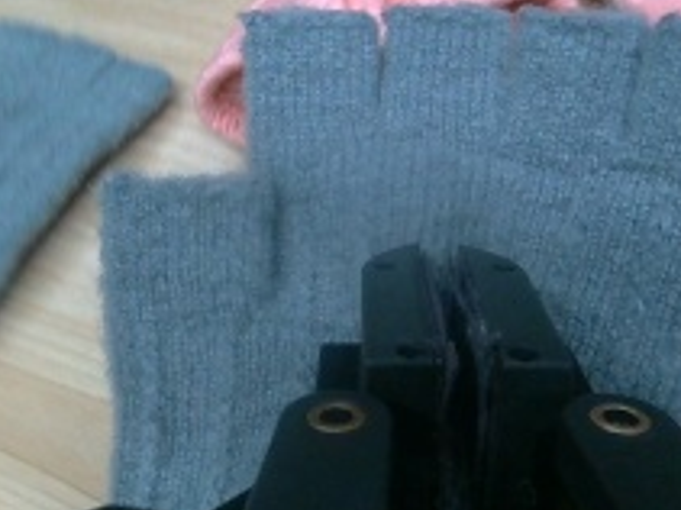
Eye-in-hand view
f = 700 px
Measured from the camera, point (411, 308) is 3.5 in away.
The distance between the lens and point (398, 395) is 3.0 in.
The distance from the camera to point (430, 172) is 5.1 in.
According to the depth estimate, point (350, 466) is 2.5 in from the camera.
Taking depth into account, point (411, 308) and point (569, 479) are 1.1 in apart.
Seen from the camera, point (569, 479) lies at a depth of 2.7 in.
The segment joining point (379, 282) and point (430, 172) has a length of 1.6 in.
